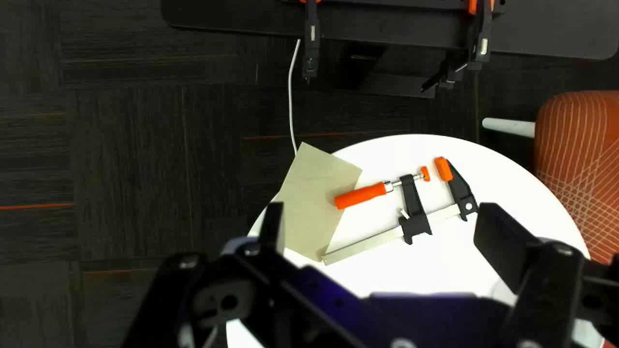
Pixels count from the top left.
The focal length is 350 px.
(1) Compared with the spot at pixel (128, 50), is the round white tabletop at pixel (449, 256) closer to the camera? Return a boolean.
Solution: True
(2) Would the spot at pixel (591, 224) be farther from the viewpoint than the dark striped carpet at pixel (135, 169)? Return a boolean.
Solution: False
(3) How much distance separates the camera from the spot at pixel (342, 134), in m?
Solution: 1.28 m
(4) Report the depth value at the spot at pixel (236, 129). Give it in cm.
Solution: 127 cm
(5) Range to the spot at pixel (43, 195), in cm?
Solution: 127 cm
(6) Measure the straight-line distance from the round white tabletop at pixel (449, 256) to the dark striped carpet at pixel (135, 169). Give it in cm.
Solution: 111 cm
